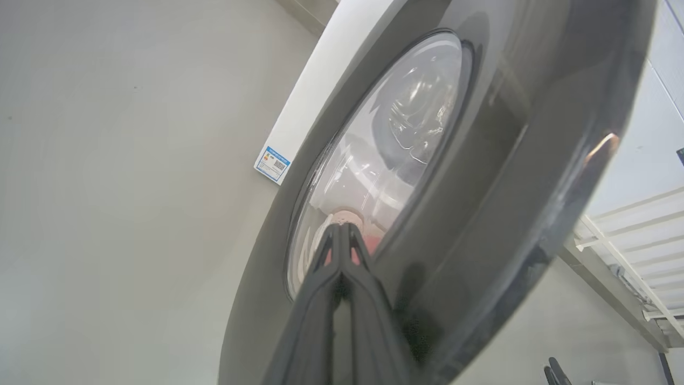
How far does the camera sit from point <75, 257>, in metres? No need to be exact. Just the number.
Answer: 0.47
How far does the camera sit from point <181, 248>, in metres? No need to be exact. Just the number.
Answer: 0.60
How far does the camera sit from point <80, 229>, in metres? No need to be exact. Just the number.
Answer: 0.50
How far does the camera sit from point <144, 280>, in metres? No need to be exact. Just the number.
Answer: 0.53
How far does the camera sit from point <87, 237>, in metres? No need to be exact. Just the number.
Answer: 0.50
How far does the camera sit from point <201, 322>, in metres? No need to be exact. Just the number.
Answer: 0.56
